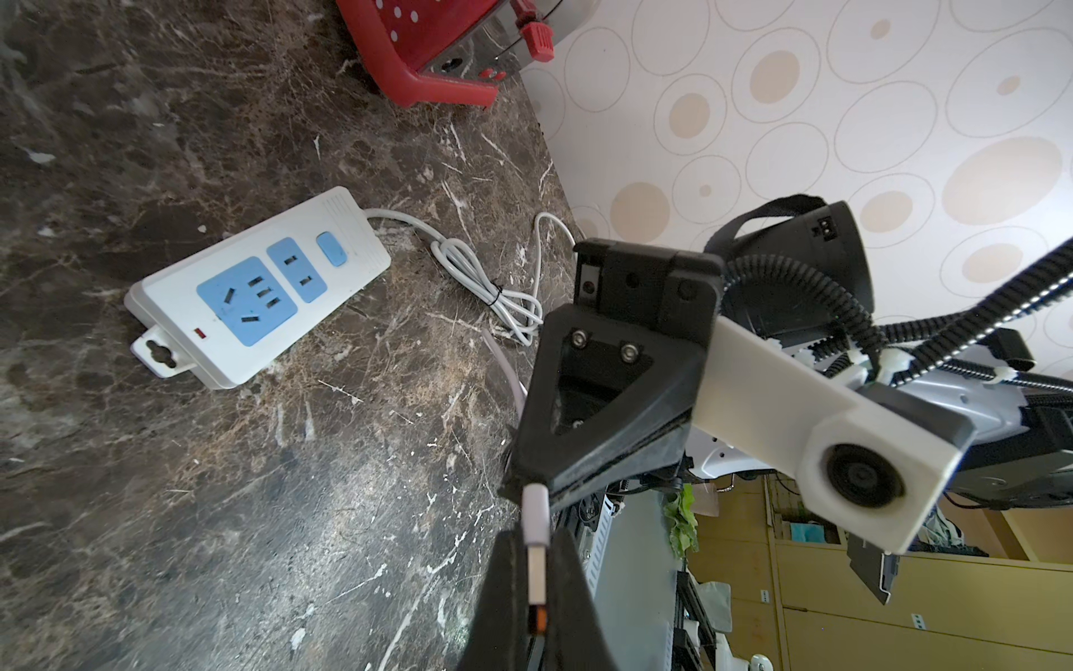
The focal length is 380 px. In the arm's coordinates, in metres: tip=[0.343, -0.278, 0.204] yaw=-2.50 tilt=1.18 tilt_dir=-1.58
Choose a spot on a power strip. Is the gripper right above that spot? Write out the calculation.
Power strip: pixel (229, 306)
Where the gripper would land: (230, 514)
Error right in the image ≈ -0.033 m
Error up in the image ≈ 0.092 m
Image right, in the arm's axes = (cos(yaw), sin(yaw)) = (cos(-2.50), sin(-2.50)) = (-0.801, -0.598)
Image up, in the arm's axes = (-sin(yaw), cos(yaw)) = (0.598, -0.801)
Move = error right · image right + error up · image up = -0.033 · (-0.801, -0.598) + 0.092 · (0.598, -0.801) = (0.081, -0.054) m
Goal = tip + move = (0.343, -0.278) + (0.081, -0.054) = (0.424, -0.332) m
Length of the move = √(0.081² + (-0.054)²) = 0.097 m
Lined up (within 0.02 m)? 0.097 ≥ 0.02, so no
